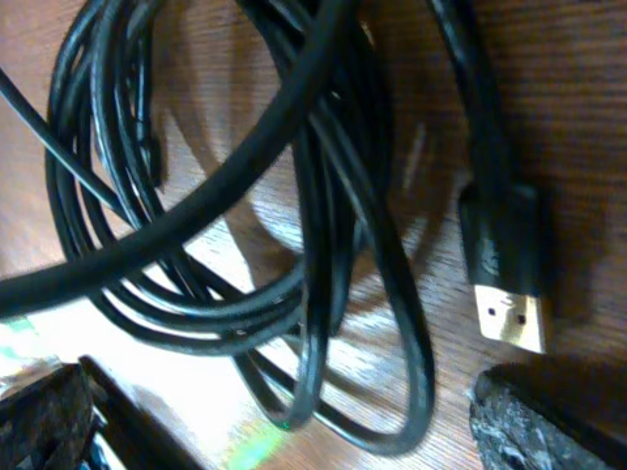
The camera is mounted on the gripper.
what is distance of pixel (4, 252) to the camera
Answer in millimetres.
534 mm

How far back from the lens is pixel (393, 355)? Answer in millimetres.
118 mm

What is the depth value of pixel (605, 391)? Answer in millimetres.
84 mm

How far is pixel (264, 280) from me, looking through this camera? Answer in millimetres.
149 mm

